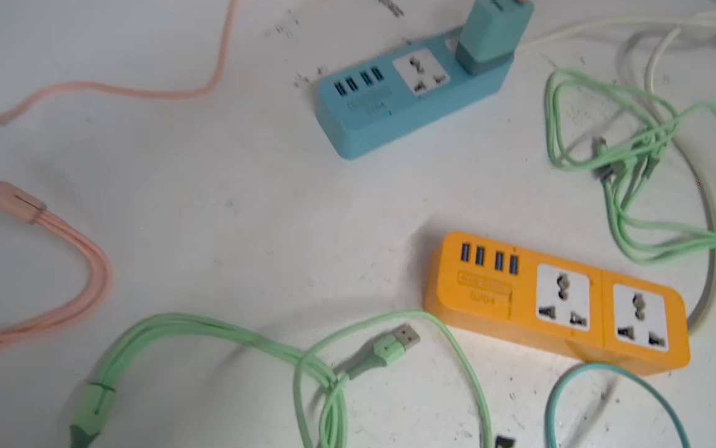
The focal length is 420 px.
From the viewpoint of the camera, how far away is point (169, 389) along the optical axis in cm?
23.8

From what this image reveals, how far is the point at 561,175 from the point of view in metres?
0.327

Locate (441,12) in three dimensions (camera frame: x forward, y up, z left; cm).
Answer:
(38.9, 18.3, -7.8)

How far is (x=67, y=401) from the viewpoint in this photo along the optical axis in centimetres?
23.1

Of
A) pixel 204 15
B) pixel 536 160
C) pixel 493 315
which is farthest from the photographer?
pixel 204 15

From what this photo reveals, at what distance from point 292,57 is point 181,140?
0.111 meters

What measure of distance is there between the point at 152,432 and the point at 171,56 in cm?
25.5

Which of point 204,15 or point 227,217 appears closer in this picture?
point 227,217

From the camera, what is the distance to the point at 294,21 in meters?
0.365

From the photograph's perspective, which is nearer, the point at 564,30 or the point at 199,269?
the point at 199,269

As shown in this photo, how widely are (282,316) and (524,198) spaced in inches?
7.67

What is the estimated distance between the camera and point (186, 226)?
0.279 meters

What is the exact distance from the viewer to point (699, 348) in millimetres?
279

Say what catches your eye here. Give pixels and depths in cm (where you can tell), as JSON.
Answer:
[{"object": "loose mint-green cable", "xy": [90, 404]}, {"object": "orange power strip", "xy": [558, 301], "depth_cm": 25.1}]

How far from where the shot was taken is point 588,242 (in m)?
0.305

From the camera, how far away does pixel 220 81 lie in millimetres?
331

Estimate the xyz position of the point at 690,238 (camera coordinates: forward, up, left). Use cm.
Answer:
(31.5, -1.1, -25.7)

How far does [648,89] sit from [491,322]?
26.3 cm
